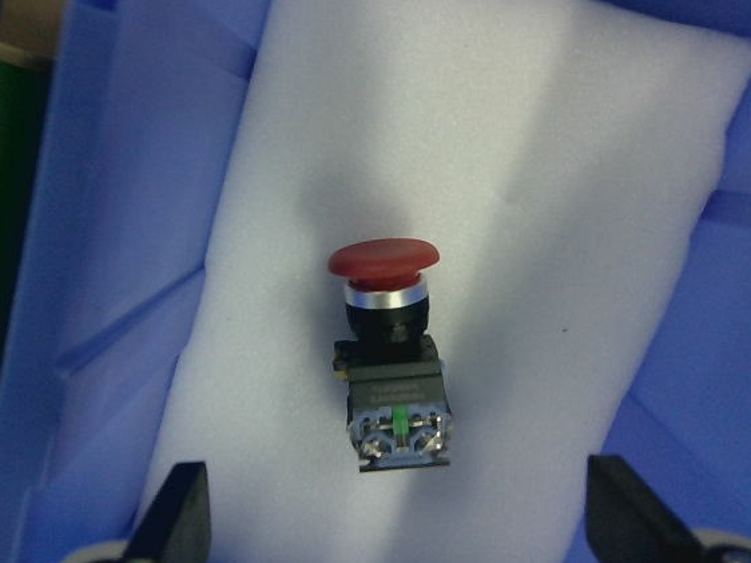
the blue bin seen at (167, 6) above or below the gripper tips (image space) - above
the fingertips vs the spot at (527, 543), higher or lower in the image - higher
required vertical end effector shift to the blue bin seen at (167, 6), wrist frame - up by 11 centimetres
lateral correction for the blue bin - left
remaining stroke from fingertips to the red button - 5 centimetres
